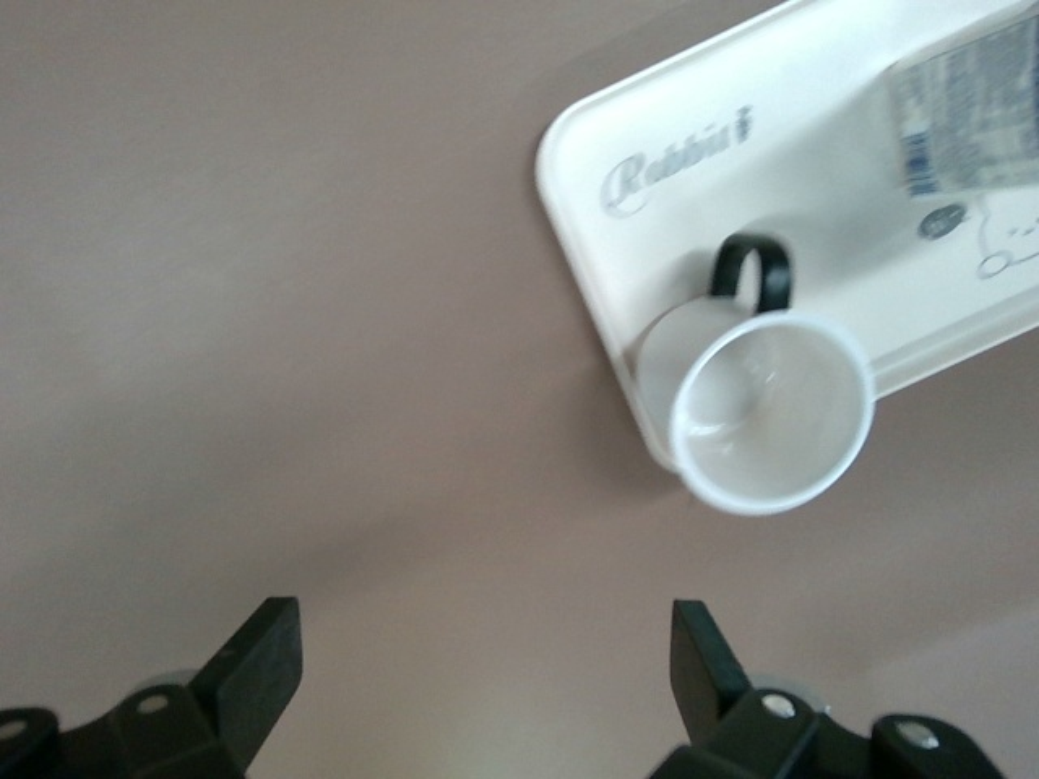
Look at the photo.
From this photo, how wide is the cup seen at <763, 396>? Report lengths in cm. 8.8 cm
